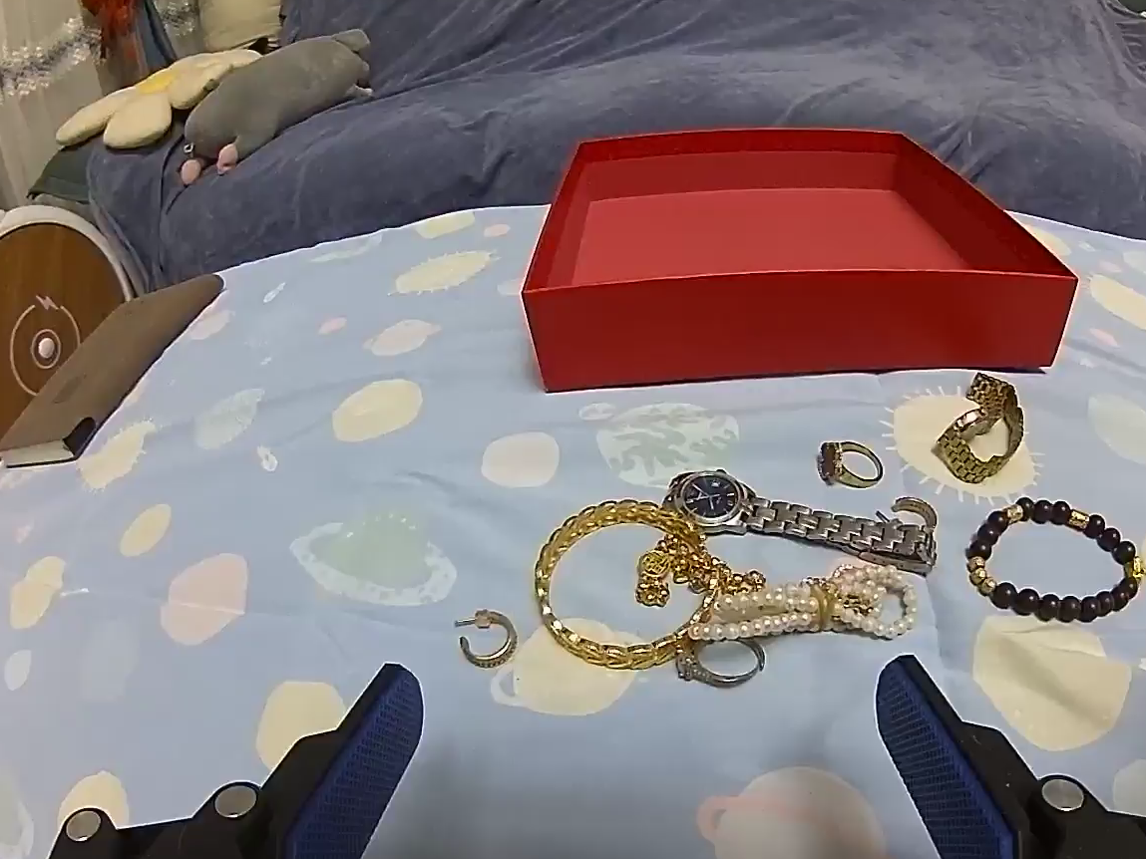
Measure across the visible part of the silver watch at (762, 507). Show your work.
Actual span ≈ 9.1 cm
Opposite edges: (668, 490), (935, 539)
Span in the image = √((935 − 668)² + (539 − 490)²) = 271 px
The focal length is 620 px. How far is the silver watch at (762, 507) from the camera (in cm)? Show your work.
Distance from the camera = focal length × actual span / span in the image = 620 × 9.1 / 271 = 20.8 cm
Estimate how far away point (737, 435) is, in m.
0.231
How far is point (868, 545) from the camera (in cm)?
18.9
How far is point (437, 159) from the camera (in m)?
0.758
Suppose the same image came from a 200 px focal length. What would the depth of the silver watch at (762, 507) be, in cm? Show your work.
Distance from the camera = focal length × actual span / span in the image = 200 × 9.1 / 271 = 6.7 cm
